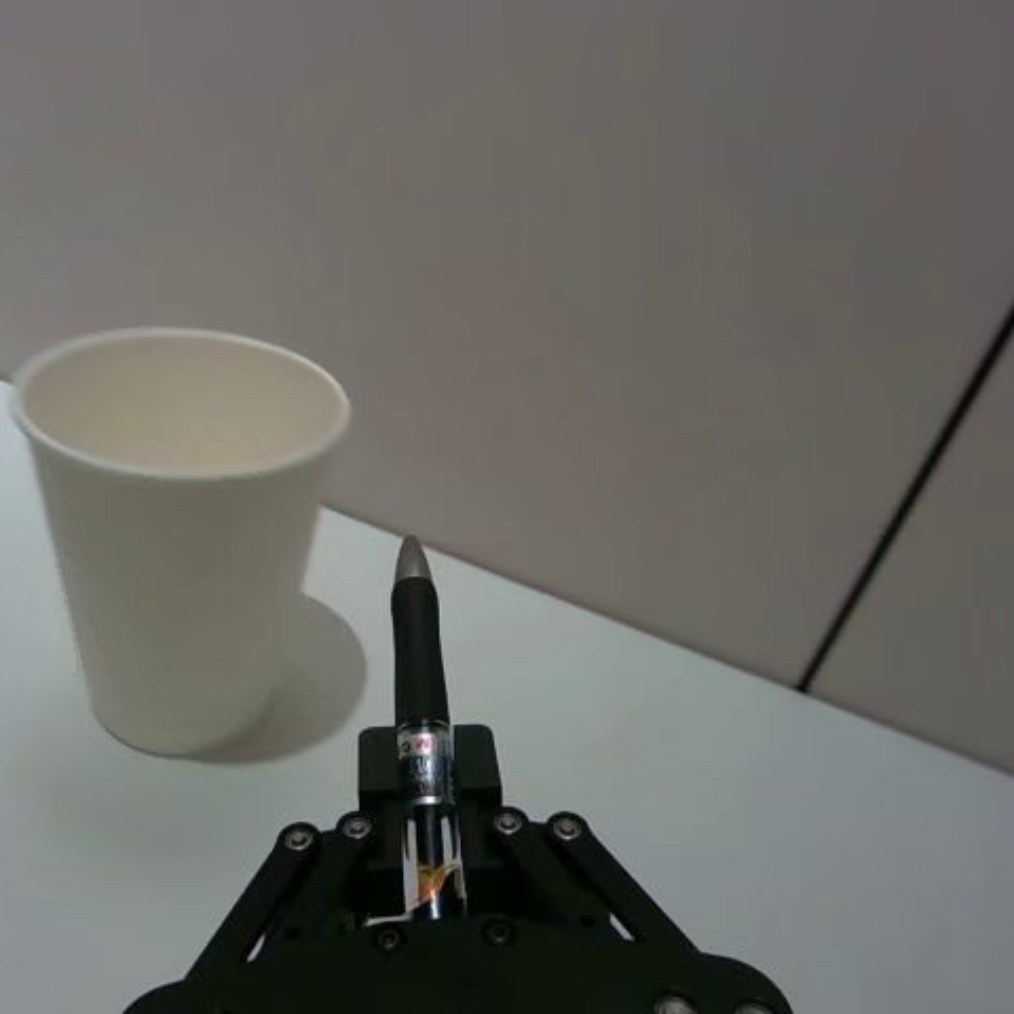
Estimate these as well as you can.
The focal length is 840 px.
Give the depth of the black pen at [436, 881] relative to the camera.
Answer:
14.9 cm
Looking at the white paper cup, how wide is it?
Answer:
7.3 cm
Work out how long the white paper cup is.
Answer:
12.9 cm
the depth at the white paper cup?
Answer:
27.7 cm
